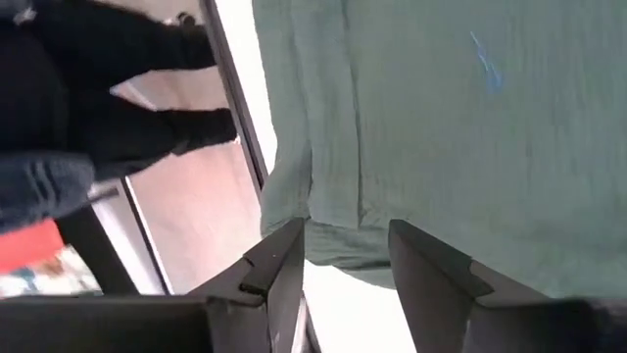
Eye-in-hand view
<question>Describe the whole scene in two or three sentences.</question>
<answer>A grey-green piece of cloth with a stitched band and a small blue mark lies on a white surface, with two dark gripper fingers at the bottom of the view. Past a dark edge on the left, a person's legs in dark clothing appear sideways above a pinkish floor. There is also something red in the lower left corner.</answer>
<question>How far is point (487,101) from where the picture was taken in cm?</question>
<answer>approximately 20.0cm</answer>
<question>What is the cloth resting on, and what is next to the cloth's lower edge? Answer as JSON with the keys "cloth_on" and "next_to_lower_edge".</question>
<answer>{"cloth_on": "white surface", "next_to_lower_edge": "dark gripper fingers"}</answer>
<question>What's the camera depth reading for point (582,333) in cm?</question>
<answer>approximately 3.7cm</answer>
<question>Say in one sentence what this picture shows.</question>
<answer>A gripper with two dark fingers is held close to a grey-green cloth on a white surface, with a person's legs visible in the background.</answer>
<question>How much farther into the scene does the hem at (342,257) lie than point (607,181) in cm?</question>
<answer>approximately 8.4cm</answer>
